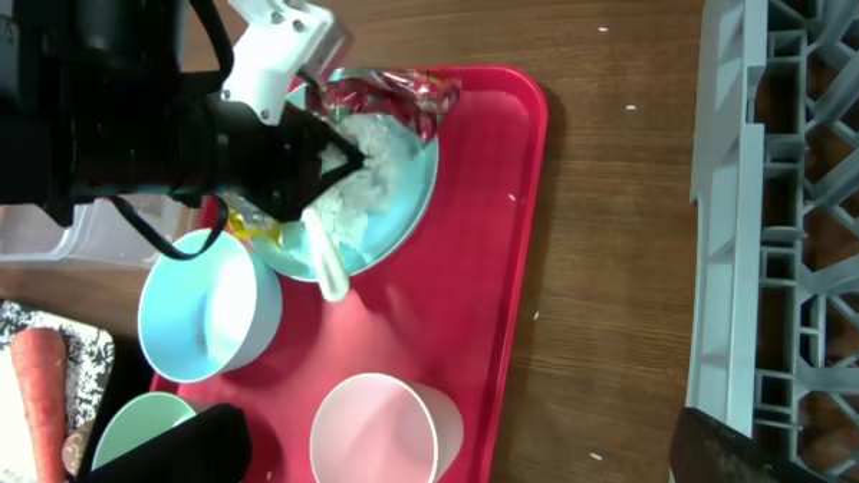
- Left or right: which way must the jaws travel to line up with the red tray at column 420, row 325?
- Going by the photo, left.
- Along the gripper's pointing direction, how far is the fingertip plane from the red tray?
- 220 millimeters in the pointing direction.
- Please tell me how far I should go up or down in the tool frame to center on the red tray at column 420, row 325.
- The gripper should go 117 millimeters down.
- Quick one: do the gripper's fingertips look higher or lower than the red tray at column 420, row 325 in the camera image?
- In the camera image, the gripper's fingertips appear lower than the red tray at column 420, row 325.
